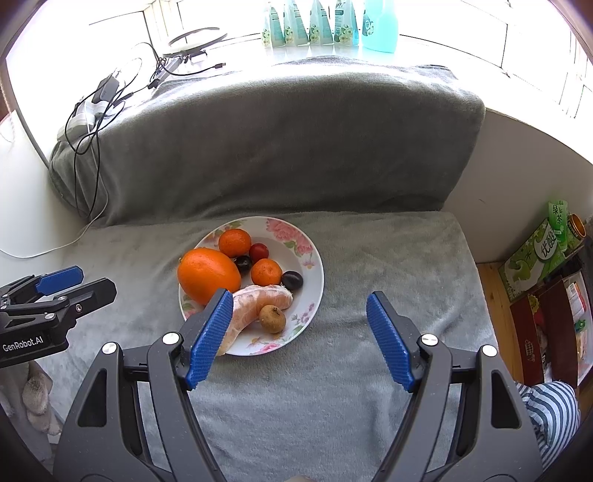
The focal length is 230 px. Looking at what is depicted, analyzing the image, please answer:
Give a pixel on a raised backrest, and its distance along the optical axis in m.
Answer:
[281,141], 0.264 m

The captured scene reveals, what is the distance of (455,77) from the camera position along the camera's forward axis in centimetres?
21.1

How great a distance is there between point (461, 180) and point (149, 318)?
522mm

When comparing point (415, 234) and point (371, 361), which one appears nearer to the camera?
point (371, 361)

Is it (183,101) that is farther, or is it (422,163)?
(422,163)

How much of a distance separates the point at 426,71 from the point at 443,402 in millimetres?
357

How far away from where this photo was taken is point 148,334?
0.244m

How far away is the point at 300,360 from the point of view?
22.1 centimetres

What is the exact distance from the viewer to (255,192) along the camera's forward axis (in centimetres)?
33.8

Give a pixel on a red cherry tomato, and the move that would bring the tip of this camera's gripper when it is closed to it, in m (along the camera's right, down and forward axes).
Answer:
(259, 252), offset (-0.049, -0.013, 0.153)

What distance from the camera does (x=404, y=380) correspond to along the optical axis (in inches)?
2.37

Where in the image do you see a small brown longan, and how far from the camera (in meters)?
[272,318], 0.212 meters

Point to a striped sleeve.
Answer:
(552, 412)

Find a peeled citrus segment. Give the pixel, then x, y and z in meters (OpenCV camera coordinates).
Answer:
(256,307), at (-0.042, 0.075, 0.220)

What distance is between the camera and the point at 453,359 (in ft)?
0.198

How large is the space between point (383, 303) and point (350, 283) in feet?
0.577

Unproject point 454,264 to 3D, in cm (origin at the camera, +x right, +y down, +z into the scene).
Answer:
(21.7, 4.2, 26.0)

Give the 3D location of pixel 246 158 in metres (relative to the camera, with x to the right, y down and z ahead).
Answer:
(-0.069, -0.100, 0.288)

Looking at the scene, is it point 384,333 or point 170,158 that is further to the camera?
point 170,158

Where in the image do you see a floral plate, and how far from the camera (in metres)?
(311, 255), 0.266 metres

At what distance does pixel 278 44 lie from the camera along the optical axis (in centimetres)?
44.1

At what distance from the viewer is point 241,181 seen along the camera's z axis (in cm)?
32.2

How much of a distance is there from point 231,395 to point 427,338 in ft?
0.742
